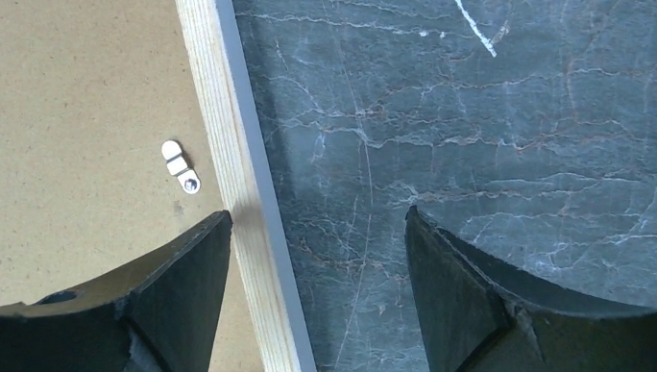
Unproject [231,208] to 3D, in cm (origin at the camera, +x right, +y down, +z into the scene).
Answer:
(-3.7, 0.8, 15.7)

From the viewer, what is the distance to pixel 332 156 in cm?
16.8

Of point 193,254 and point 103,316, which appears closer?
point 103,316

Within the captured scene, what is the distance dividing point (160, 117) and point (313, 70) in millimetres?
64

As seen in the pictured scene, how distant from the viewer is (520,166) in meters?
0.160

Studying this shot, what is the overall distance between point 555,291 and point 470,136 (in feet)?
0.300

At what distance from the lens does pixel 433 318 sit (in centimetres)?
11.2

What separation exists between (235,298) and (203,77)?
0.089 m

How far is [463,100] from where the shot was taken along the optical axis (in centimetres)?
15.9

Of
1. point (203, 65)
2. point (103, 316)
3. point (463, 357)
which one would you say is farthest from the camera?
point (203, 65)

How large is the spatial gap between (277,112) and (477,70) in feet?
0.261

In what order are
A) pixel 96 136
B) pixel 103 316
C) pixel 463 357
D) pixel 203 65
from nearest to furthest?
pixel 103 316, pixel 463 357, pixel 203 65, pixel 96 136

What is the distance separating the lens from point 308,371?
17.5 centimetres

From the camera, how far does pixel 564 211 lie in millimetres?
160

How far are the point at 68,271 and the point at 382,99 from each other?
0.509 ft

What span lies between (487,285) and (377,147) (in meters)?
0.092

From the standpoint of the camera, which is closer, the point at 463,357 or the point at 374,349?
the point at 463,357

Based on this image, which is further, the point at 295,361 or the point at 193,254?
the point at 295,361

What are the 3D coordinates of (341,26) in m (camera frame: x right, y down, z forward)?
(0.005, -0.062, 0.160)

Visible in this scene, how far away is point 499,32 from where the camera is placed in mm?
153

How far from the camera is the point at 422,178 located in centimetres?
16.5

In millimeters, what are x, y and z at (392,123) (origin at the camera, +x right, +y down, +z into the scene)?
(25, -25, 163)

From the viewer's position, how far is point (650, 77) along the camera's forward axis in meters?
0.149
